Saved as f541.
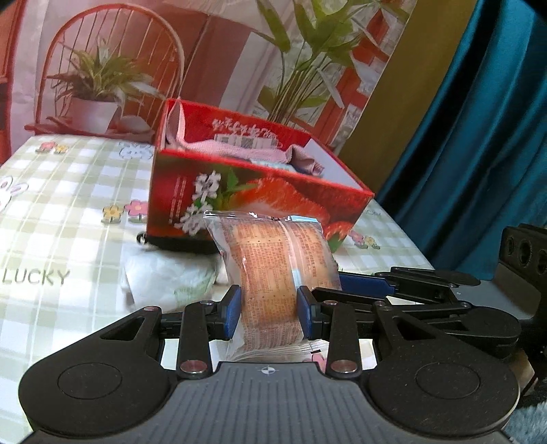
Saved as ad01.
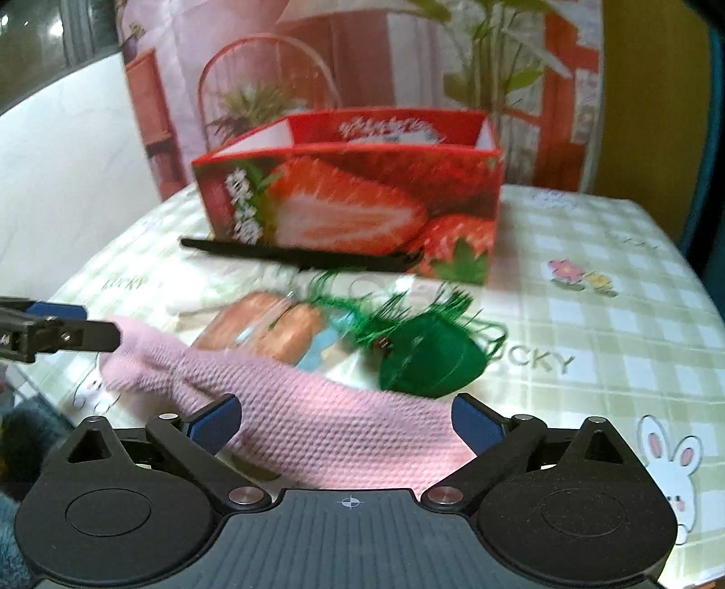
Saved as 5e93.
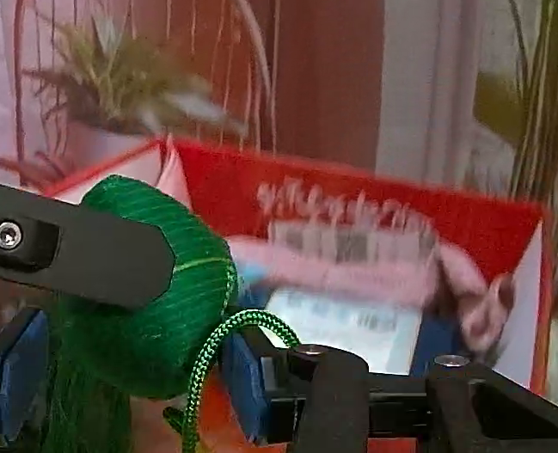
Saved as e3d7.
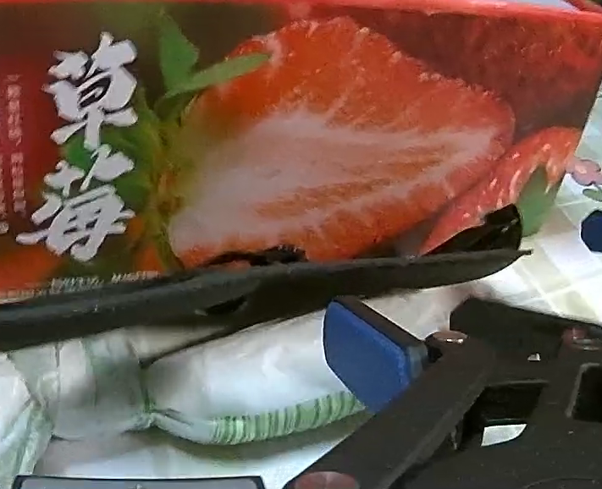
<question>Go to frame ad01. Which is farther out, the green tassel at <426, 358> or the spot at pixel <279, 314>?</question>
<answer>The spot at pixel <279, 314></answer>
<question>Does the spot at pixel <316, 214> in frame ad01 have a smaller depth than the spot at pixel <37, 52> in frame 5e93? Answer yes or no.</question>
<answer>Yes</answer>
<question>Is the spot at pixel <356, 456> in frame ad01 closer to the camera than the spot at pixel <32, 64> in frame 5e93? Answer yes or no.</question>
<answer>Yes</answer>
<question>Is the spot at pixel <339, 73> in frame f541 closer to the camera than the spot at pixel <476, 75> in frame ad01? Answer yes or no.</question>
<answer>No</answer>
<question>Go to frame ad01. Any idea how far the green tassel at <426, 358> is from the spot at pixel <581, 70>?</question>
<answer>57.5 centimeters</answer>
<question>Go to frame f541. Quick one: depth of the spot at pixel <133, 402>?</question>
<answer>4.1 centimeters</answer>
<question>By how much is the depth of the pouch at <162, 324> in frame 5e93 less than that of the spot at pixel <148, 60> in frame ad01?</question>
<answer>47.9 centimeters</answer>
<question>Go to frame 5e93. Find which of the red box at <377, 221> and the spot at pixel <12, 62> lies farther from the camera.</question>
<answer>The spot at pixel <12, 62></answer>
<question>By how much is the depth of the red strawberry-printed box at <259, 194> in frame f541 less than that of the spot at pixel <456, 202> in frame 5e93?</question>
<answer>12.8 centimeters</answer>
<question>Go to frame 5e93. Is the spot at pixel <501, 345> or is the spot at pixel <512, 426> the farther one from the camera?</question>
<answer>The spot at pixel <501, 345></answer>
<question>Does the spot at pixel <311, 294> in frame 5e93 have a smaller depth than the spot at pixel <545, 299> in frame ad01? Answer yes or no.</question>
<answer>No</answer>
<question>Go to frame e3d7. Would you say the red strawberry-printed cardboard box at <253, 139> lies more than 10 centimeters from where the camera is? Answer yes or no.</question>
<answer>Yes</answer>
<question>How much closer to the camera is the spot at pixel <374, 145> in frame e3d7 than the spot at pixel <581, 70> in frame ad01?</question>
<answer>10.3 centimeters</answer>
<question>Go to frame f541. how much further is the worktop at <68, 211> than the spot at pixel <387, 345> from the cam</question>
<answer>20.1 centimeters</answer>
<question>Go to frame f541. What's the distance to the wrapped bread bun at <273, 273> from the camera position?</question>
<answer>16.0 centimeters</answer>
